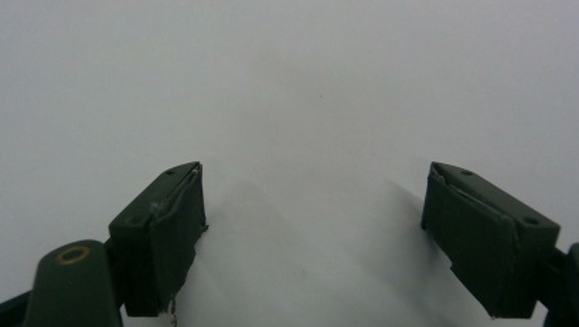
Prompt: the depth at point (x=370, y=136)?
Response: 12.4 centimeters from the camera.

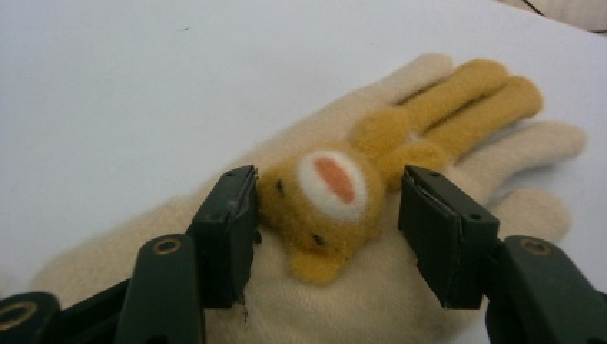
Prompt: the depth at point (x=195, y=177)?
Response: 12.8 centimeters from the camera.

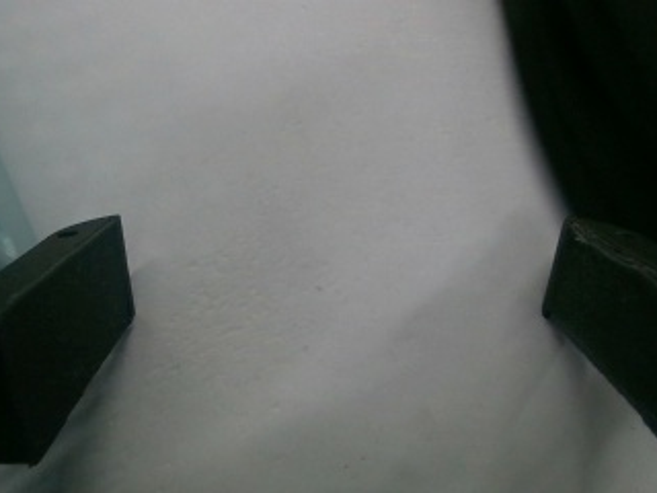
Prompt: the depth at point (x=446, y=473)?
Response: 8.7 centimeters from the camera.

